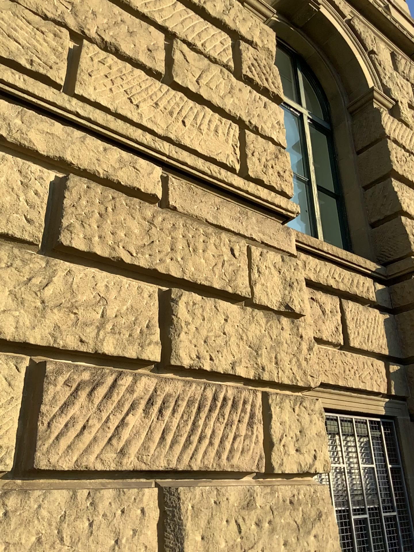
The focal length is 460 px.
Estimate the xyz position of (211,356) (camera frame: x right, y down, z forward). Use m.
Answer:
(0.03, 0.47, 2.54)

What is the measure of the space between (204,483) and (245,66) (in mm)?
3287

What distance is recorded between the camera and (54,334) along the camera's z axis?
6.66 ft

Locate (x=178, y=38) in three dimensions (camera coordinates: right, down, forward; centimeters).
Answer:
(-21, -175, 347)

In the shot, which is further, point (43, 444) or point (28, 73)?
point (28, 73)

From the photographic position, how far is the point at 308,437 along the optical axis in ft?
8.98

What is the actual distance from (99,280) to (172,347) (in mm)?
514

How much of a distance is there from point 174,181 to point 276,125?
140cm

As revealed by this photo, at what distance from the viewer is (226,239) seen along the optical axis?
297 centimetres

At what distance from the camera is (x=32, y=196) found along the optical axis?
2281 mm

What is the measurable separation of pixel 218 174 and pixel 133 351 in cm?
149

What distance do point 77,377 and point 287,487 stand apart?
1.32m

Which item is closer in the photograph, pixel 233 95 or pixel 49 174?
pixel 49 174

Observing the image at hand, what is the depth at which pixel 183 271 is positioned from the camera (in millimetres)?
2654

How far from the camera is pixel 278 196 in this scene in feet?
11.6

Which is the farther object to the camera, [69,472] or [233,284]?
[233,284]

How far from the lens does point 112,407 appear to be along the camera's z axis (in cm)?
204

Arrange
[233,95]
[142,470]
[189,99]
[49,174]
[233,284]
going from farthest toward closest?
[233,95]
[189,99]
[233,284]
[49,174]
[142,470]

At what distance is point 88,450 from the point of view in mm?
1913

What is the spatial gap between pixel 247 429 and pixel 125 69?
2.36 m

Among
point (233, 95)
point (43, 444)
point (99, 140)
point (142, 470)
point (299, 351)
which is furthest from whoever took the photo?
point (233, 95)

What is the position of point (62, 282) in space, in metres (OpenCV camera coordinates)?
(-0.67, 0.06, 2.15)

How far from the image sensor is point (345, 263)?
14.0ft
